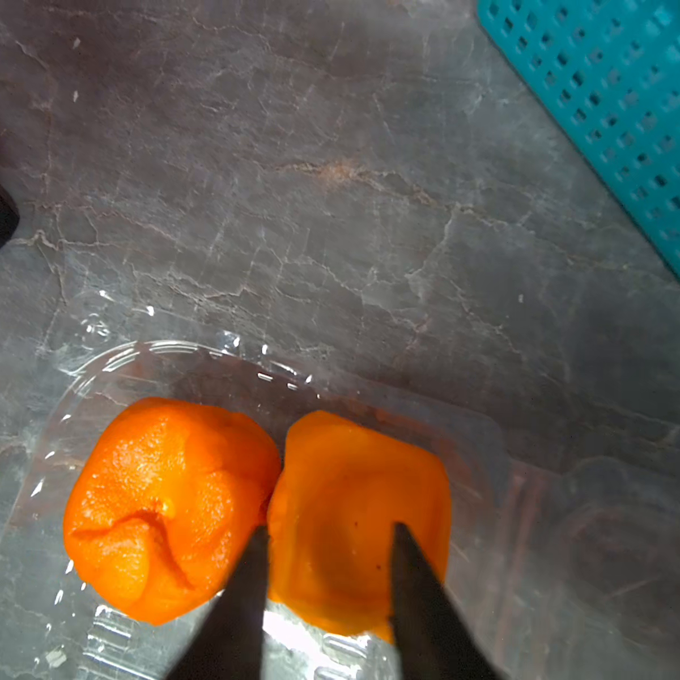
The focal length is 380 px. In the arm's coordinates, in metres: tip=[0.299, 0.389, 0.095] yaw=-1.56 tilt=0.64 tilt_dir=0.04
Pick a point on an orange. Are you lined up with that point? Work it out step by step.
Orange: at (358, 483)
Going straight down, the gripper lands at: (327, 528)
Offset right in the picture ≈ 0.009 m
Offset up in the picture ≈ 0.011 m
Picture right, in the arm's axes = (cos(yaw), sin(yaw)) = (cos(-1.56), sin(-1.56)) = (0.011, -1.000)
Picture up, in the arm's axes = (-sin(yaw), cos(yaw)) = (1.000, 0.011)
Move = offset right × picture right + offset up × picture up = 0.009 × (0.011, -1.000) + 0.011 × (1.000, 0.011) = (0.011, -0.009) m
New position = tip + move = (0.299, 0.389) + (0.011, -0.009) = (0.310, 0.380) m
Length of the move = √(0.011² + (-0.009)²) = 0.014 m
Lined up (within 0.02 m)? 0.014 < 0.02, so yes
